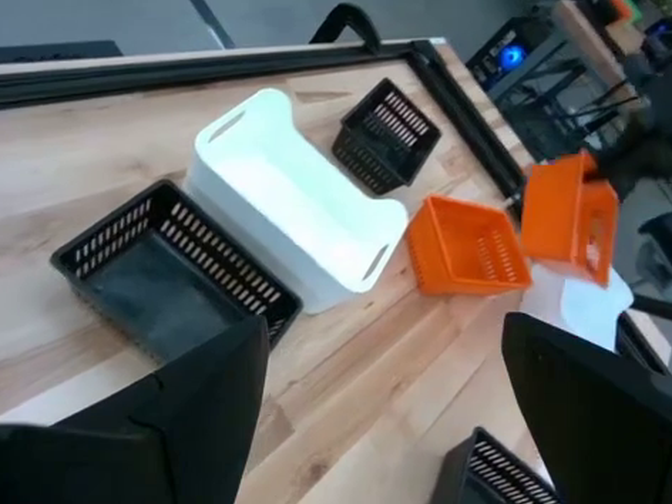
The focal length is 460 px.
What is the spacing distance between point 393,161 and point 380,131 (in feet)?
0.173

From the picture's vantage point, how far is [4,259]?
1.107ft

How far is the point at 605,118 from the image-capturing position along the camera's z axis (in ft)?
9.304

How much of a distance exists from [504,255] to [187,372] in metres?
0.622

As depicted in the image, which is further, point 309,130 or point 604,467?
point 309,130

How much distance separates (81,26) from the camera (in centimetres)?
157.6

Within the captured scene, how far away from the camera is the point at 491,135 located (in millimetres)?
826

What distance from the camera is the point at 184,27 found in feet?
6.067

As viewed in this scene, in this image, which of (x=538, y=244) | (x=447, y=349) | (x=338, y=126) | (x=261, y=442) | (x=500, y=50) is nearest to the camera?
(x=261, y=442)

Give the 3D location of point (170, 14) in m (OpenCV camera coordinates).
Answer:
(-0.659, -0.942, 1.837)

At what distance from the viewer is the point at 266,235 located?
15.53 inches

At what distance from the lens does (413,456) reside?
1.488 feet

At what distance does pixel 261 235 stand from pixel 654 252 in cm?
241.8

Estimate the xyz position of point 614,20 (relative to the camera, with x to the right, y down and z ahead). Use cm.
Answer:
(127.4, -105.9, 207.6)

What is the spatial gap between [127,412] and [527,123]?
307.4cm

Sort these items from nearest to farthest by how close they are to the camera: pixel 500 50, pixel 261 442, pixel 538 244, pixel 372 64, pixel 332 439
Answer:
pixel 261 442, pixel 332 439, pixel 538 244, pixel 372 64, pixel 500 50

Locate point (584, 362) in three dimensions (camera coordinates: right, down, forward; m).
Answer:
(0.042, 0.019, 0.077)

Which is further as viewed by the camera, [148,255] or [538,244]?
[538,244]

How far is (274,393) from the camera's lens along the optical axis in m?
0.405

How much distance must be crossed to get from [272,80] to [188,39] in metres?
1.476

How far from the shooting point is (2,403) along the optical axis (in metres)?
0.300

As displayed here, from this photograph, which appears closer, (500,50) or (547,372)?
(547,372)

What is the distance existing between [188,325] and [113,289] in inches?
2.59
